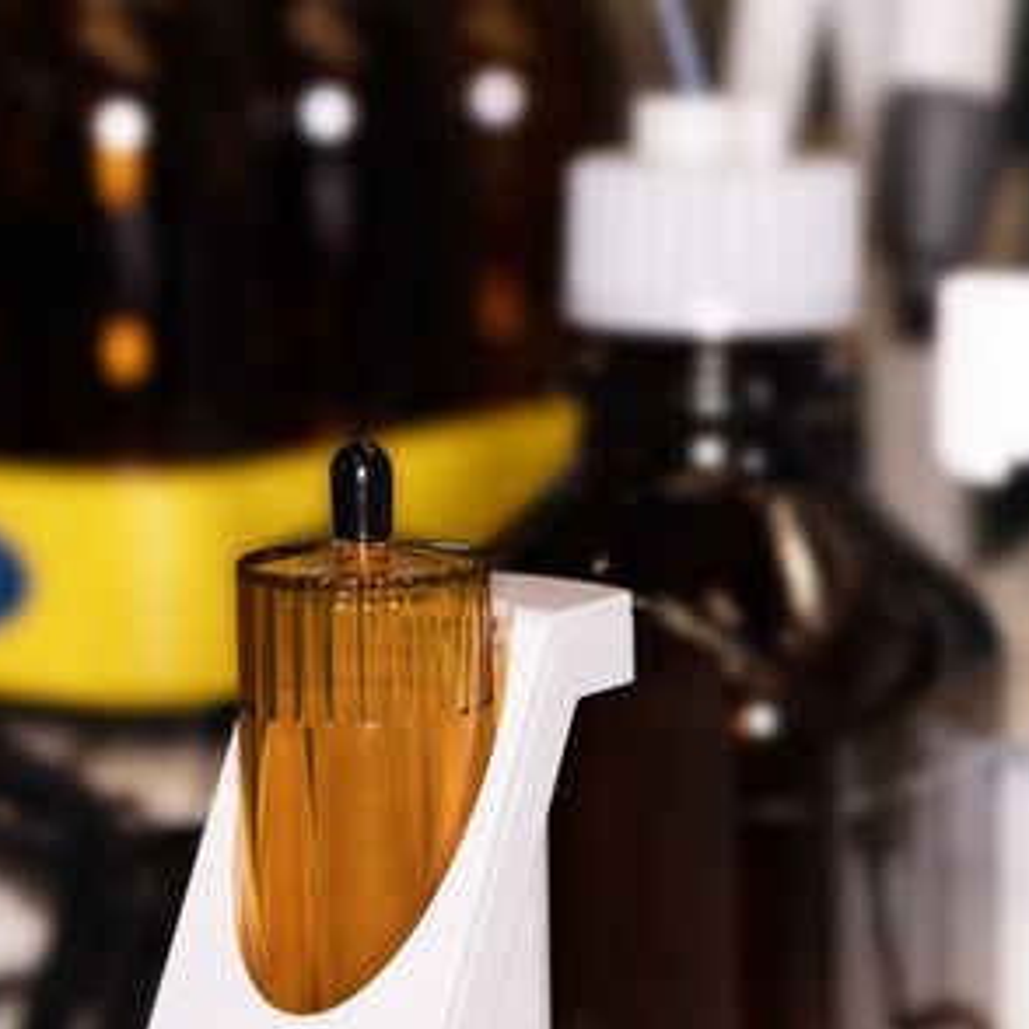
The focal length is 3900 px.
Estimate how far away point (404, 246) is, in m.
0.82
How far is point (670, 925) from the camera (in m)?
0.65
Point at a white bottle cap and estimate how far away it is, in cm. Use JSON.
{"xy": [712, 229], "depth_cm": 63.8}
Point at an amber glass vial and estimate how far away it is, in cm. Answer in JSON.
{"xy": [355, 754], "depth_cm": 47.3}
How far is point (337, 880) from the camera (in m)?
0.47
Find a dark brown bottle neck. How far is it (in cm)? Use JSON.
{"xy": [722, 411], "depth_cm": 66.1}
